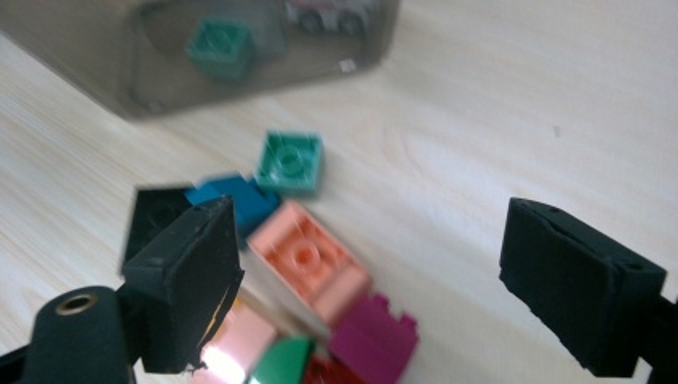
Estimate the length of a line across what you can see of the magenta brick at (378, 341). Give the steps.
Actual size ≈ 3.2 cm
Edge pixels: (342, 315), (407, 362)
Apparent size = √((407 - 342)² + (362 - 315)²) = 80 px
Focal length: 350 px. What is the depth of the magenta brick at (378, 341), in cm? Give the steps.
Distance = focal length · actual size / apparent size = 350 · 3.2 / 80 = 14.0 cm
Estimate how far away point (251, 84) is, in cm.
22.8
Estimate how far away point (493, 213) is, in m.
0.195
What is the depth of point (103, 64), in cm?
17.9
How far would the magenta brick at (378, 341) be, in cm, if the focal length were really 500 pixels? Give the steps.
Distance = focal length · actual size / apparent size = 500 · 3.2 / 80 = 20.0 cm
